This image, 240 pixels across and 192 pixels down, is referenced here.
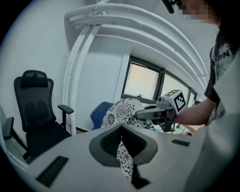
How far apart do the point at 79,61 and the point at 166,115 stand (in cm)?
92.5

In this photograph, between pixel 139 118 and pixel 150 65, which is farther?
pixel 150 65

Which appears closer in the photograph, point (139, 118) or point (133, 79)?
point (139, 118)

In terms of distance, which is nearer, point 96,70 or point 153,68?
point 96,70

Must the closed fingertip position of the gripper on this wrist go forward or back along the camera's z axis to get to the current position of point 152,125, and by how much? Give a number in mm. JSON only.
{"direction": "forward", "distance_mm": 59}

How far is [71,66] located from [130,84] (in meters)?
1.076

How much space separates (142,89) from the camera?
122.0cm

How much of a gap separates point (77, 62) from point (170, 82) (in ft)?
6.532

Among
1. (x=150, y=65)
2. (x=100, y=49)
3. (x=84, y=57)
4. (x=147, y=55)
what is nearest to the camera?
(x=84, y=57)

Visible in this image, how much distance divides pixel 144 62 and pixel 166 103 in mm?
1224

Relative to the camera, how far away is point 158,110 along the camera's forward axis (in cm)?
16.9

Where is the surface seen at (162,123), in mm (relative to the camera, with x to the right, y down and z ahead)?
(168, 109, 179)

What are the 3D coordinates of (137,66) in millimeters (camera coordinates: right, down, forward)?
(383, -638, 1121)

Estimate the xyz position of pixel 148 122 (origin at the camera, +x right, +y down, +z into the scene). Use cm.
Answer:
(9.9, 9.4, 17.6)

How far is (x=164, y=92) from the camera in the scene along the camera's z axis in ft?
4.033

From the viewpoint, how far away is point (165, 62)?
0.867 m

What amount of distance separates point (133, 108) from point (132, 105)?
0.015 meters

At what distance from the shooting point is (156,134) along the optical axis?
0.200ft

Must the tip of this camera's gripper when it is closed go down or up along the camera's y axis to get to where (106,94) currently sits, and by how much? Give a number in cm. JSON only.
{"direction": "up", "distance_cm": 7.7}

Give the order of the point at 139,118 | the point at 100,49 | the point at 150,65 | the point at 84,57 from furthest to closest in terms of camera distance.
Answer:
1. the point at 150,65
2. the point at 100,49
3. the point at 84,57
4. the point at 139,118

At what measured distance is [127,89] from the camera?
1.199m

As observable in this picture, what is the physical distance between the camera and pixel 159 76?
3.733 feet

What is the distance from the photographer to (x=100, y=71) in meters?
0.800

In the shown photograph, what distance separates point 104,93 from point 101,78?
0.753ft

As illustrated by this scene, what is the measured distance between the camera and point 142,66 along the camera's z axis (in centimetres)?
107.7

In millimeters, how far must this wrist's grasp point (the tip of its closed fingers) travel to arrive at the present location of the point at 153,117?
123

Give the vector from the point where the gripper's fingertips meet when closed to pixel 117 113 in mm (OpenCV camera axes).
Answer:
(-18, 20, 130)
